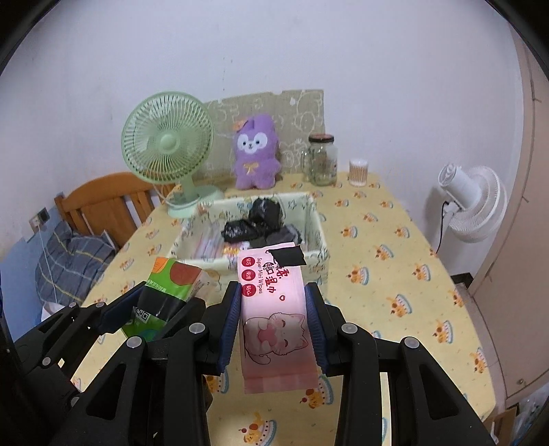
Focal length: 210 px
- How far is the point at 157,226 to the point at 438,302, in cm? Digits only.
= 63.1
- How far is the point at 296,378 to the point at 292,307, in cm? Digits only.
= 4.1
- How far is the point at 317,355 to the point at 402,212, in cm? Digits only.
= 46.5
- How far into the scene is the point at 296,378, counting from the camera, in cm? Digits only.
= 9.4
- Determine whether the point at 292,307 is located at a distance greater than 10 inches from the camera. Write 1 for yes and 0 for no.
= 0
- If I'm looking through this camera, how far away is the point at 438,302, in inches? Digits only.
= 9.2
